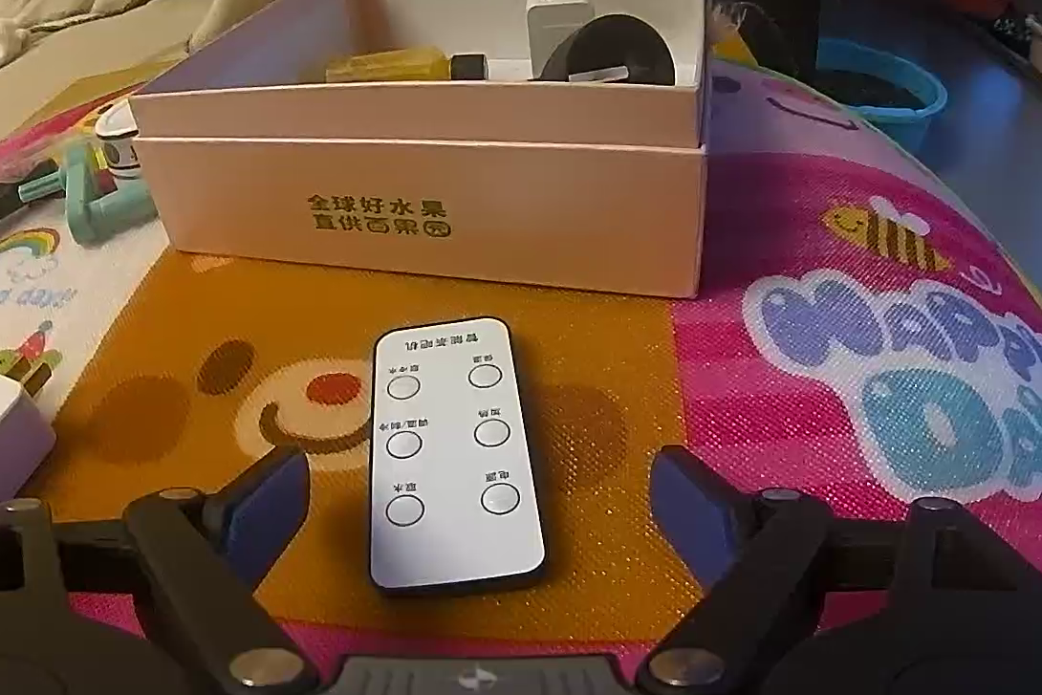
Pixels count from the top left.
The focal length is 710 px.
the flat white plastic remote how wide
Answer in centimeters.
Answer: It measures about 4.0 centimetres.
what is distance of the flat white plastic remote to the camera
Answer in centimeters.
Answer: Looks like 17.0 centimetres.
